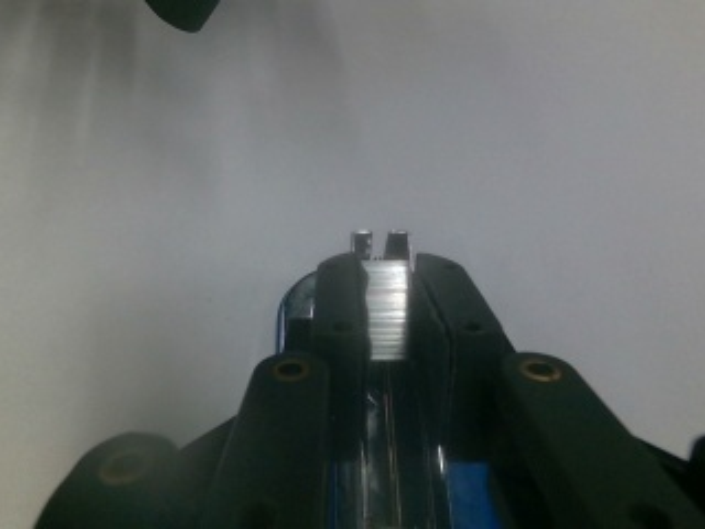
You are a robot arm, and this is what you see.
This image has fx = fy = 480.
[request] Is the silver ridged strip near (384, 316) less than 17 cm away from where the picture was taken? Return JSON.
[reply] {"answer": true}
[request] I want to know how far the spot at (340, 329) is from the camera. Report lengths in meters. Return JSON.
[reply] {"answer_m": 0.077}
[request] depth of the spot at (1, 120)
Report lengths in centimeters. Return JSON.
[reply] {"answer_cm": 19.3}
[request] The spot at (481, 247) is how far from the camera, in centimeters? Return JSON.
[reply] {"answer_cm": 16.5}
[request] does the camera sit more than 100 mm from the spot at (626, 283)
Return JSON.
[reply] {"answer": true}
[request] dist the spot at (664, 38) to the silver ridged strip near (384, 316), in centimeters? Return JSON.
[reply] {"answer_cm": 22.6}
